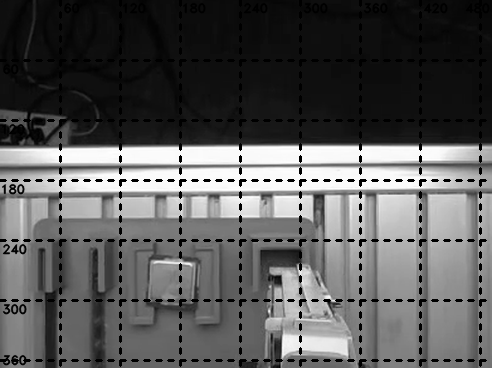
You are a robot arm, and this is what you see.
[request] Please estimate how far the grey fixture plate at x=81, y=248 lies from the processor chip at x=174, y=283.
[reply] Roughly 7.3 centimetres.
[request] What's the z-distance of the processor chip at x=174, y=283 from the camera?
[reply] It's about 35.2 centimetres away.
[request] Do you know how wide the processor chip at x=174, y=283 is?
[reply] My estimate is 3.6 centimetres.
